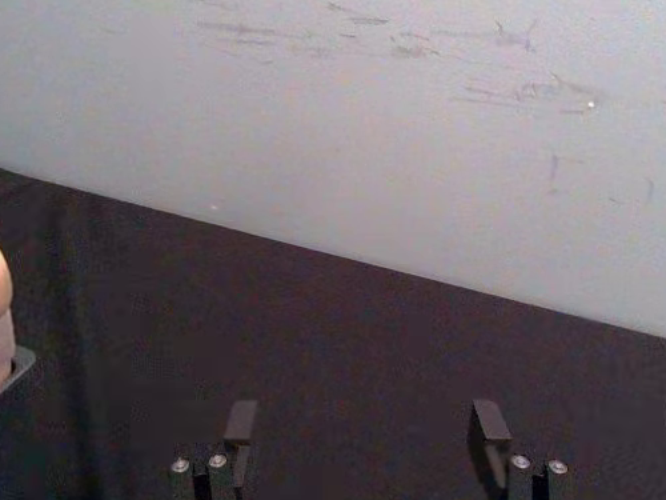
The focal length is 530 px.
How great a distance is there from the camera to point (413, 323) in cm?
36.3

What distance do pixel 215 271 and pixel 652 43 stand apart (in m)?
0.32

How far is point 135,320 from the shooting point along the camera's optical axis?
33.5 centimetres

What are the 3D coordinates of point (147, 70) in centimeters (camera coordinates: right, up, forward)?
(-14.2, 13.7, 40.1)

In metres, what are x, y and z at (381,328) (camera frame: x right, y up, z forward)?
(0.033, -0.053, 0.354)

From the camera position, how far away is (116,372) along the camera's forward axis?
0.30 metres

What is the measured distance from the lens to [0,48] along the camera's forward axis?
1.408 ft

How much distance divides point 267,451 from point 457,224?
0.705ft

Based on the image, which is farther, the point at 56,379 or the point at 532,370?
the point at 532,370

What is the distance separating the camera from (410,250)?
0.41m

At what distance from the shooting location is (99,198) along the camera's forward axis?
17.97 inches

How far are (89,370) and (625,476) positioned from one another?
30.0cm

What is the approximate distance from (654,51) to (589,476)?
0.796 ft

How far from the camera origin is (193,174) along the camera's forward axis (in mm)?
437

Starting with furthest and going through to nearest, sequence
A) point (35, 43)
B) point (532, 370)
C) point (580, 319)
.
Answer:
point (35, 43)
point (580, 319)
point (532, 370)

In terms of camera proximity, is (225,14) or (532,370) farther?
(225,14)

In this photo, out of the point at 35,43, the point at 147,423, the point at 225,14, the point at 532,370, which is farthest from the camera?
the point at 35,43

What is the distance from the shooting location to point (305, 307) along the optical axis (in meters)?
0.36

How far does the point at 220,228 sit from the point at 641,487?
13.26 inches

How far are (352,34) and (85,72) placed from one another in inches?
8.72

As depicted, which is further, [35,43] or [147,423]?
[35,43]

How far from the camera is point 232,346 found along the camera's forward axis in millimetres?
326

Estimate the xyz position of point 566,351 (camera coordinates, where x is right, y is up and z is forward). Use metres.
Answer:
(0.160, -0.069, 0.354)
